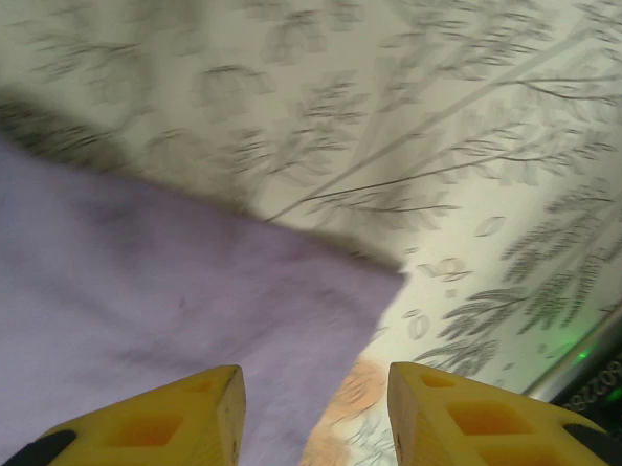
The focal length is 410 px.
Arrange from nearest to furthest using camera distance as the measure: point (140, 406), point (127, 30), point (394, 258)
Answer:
point (140, 406), point (127, 30), point (394, 258)

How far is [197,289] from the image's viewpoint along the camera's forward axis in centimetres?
12.5

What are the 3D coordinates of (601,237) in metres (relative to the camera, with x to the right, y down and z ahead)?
(0.088, 0.001, 0.122)

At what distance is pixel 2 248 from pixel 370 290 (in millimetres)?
110

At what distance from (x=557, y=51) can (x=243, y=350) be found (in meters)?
0.124

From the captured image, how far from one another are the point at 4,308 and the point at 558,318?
0.177m

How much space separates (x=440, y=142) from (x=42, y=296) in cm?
12.7

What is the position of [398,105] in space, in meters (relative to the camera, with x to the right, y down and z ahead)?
(0.023, -0.033, 0.105)

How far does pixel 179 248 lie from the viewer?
12.0cm

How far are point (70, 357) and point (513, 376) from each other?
0.497ft

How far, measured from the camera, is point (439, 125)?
107 millimetres

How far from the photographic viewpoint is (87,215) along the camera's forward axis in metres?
0.115

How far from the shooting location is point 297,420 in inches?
5.84

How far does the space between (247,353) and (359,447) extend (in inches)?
2.39

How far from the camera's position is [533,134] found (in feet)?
0.356

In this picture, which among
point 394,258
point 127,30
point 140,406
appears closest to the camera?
point 140,406

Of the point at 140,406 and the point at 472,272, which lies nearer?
the point at 140,406

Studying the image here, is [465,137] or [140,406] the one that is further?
[465,137]

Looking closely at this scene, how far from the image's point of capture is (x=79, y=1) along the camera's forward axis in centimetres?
9.4

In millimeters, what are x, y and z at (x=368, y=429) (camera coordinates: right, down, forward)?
(21, 73, 152)

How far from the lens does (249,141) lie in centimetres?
10.8

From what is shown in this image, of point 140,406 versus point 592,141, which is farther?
point 592,141

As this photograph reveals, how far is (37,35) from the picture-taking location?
96mm
